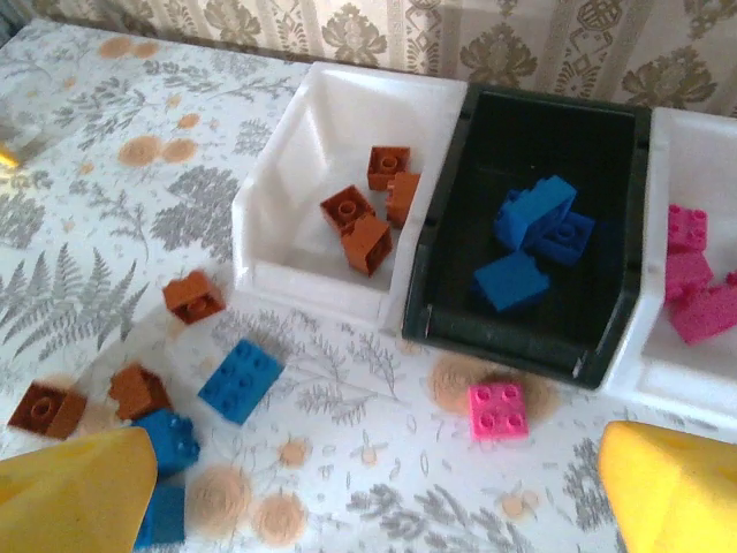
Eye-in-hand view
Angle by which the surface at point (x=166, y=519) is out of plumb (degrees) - 17 deg
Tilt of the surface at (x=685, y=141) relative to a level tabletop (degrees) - 79 deg
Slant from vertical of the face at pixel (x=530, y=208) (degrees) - 88 deg
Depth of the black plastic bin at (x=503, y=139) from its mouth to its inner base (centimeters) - 7.7cm
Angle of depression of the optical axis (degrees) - 62 deg
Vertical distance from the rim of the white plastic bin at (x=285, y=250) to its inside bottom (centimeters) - 7.5cm
